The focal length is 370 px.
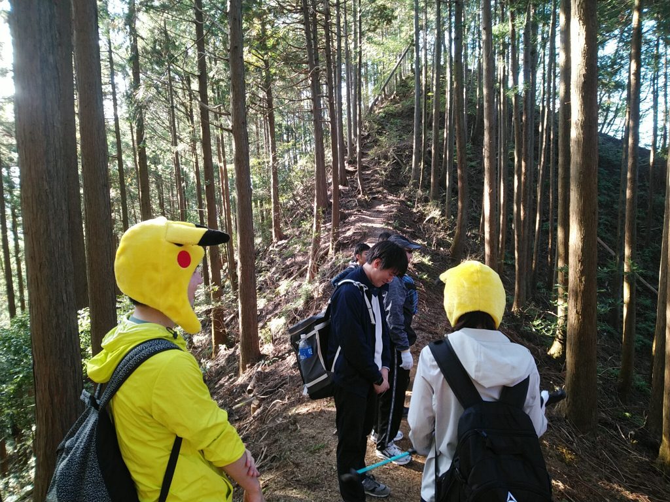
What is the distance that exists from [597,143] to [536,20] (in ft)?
31.9

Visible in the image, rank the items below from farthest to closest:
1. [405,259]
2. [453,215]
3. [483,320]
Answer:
[453,215]
[405,259]
[483,320]

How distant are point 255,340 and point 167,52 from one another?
32.7 feet

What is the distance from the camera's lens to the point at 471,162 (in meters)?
21.2

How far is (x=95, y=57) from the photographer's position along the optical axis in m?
4.79

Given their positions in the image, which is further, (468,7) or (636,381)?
(468,7)

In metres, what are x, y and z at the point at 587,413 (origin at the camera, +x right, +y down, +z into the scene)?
(3.66, 2.35, 5.32)

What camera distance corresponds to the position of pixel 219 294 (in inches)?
507

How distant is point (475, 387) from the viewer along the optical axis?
1.68 m

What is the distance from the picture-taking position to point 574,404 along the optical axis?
5344 millimetres

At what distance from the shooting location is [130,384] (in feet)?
4.49

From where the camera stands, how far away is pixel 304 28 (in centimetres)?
1075

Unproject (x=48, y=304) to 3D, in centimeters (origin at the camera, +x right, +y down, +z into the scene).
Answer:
(-251, 47, 321)

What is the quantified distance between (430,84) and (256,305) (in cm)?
2148

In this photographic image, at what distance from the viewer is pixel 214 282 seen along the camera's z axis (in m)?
13.2

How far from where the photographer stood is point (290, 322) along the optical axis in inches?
388

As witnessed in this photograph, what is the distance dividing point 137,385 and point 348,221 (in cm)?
1174

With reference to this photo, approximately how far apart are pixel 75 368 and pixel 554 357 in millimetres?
9297

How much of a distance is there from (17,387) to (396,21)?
29.7 metres

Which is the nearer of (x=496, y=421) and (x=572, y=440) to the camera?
(x=496, y=421)

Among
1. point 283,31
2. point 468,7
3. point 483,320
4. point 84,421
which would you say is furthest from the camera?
point 468,7

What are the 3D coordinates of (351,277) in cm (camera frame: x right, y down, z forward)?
(13, 21, 297)

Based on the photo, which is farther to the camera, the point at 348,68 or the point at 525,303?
the point at 348,68
